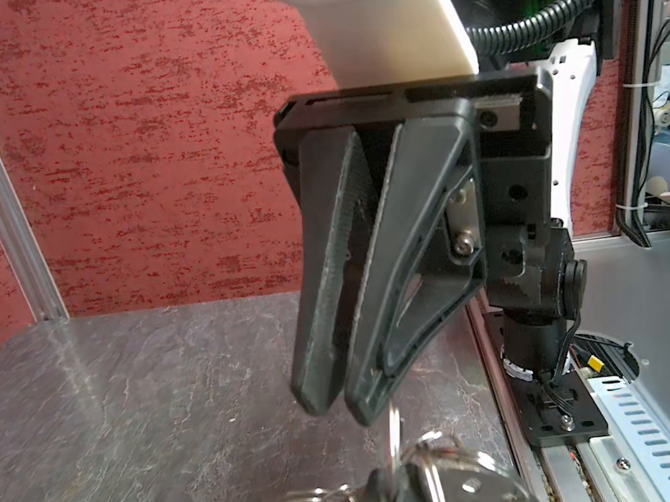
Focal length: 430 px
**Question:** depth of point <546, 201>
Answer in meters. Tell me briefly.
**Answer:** 0.140 m, roughly.

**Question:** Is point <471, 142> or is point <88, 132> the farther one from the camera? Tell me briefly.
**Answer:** point <88, 132>

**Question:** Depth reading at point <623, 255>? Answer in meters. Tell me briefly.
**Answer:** Depth: 0.605 m.

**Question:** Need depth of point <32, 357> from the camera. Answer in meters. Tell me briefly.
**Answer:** Around 0.681 m.

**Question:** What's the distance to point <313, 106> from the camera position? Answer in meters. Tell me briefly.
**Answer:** Looks like 0.159 m.

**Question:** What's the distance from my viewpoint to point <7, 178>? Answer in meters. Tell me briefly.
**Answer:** Close to 0.779 m.

